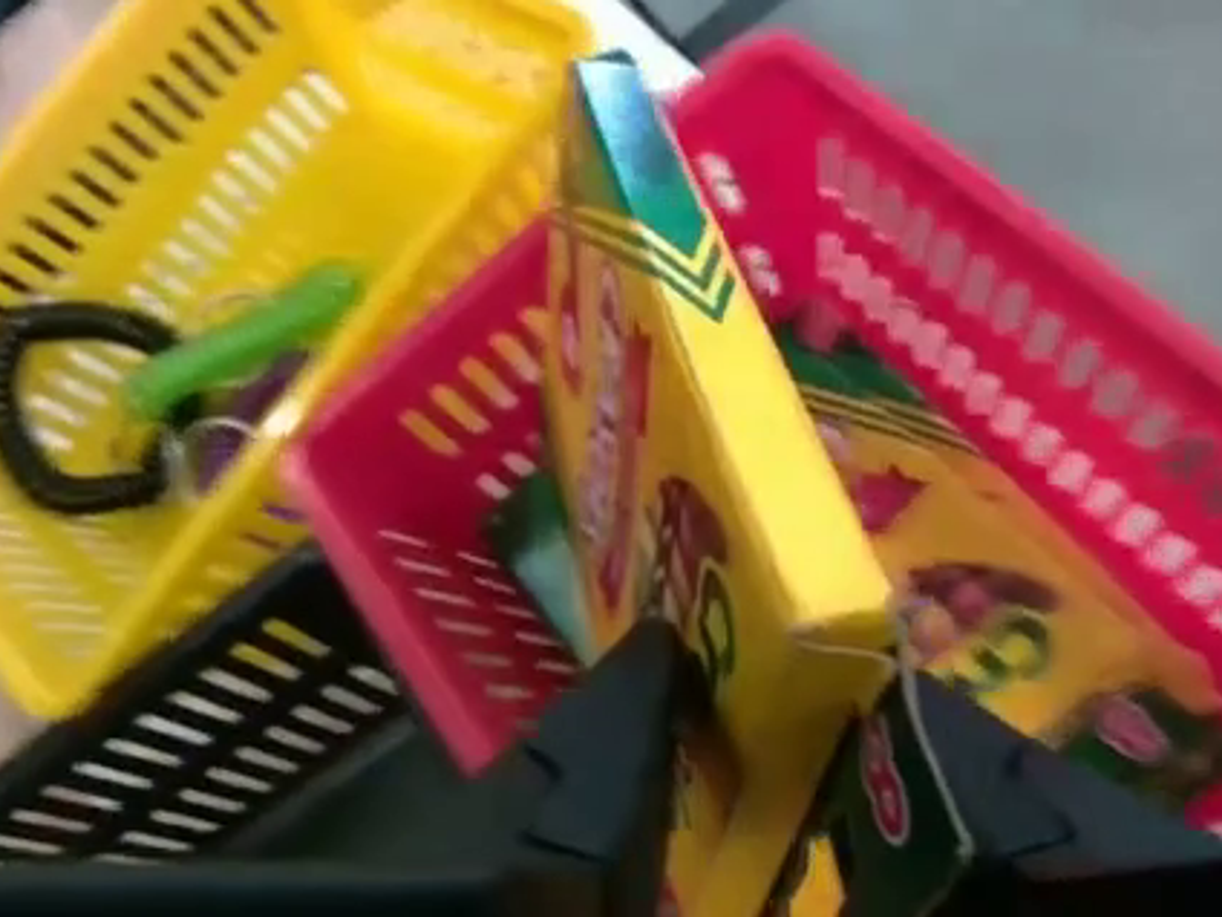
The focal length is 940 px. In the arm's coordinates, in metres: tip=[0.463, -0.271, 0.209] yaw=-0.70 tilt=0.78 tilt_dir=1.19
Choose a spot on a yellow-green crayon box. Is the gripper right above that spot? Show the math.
Yellow-green crayon box: pixel (690, 494)
Going straight down, the gripper lands at: (760, 672)
Error right in the image ~ -0.001 m
Error up in the image ~ 0.012 m
Image right, in the arm's axes = (cos(yaw), sin(yaw)) = (cos(-0.70), sin(-0.70)) = (0.765, -0.644)
Image up, in the arm's axes = (-sin(yaw), cos(yaw)) = (0.644, 0.765)
Move = error right * image right + error up * image up = -0.001 * (0.765, -0.644) + 0.012 * (0.644, 0.765) = (0.007, 0.010) m
New position = tip + move = (0.463, -0.271) + (0.007, 0.010) = (0.470, -0.261) m
Length of the move = sqrt(0.007**2 + 0.010**2) = 0.012 m
Lined up (within 0.02 m)? 0.012 < 0.02, so yes
